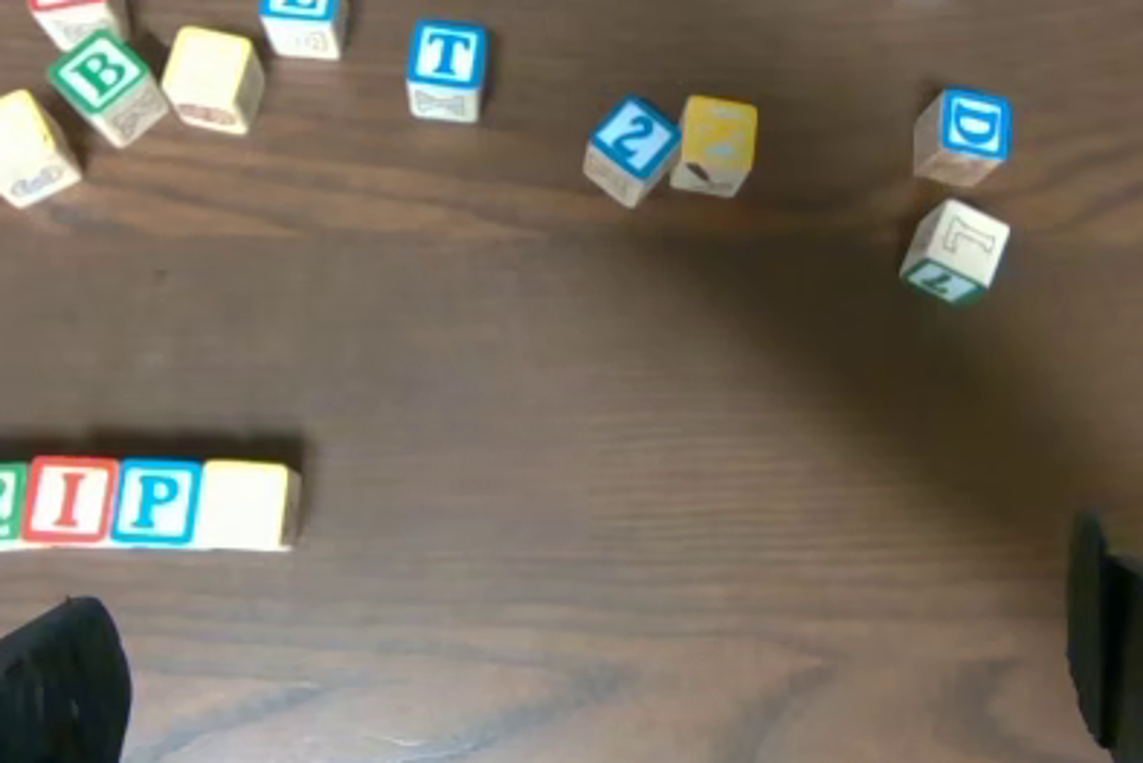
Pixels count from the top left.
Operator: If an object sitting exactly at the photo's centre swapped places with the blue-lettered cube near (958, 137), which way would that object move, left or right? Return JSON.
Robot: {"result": "right"}
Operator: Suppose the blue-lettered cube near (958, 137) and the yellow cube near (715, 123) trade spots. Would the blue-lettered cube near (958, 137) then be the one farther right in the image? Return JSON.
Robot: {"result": "no"}
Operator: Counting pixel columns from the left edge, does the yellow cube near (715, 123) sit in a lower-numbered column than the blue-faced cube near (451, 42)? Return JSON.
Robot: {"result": "no"}
